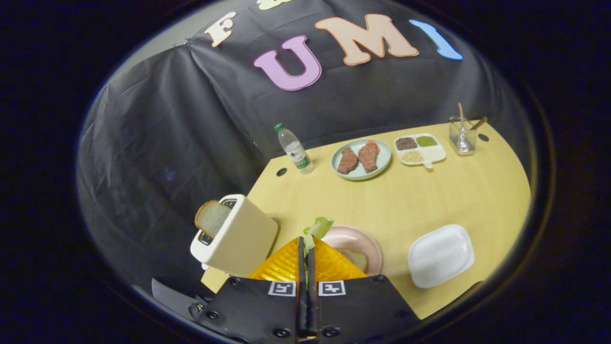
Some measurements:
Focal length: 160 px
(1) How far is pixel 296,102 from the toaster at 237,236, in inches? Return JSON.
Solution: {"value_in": 27.2}
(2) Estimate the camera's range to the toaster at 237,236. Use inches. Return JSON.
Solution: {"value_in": 11.3}
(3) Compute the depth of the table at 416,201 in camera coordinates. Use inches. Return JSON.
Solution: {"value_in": 12.8}
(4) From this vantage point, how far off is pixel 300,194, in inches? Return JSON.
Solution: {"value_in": 20.8}
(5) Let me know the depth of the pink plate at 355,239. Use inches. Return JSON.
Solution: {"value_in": 12.2}
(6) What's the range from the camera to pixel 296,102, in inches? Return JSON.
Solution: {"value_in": 26.6}
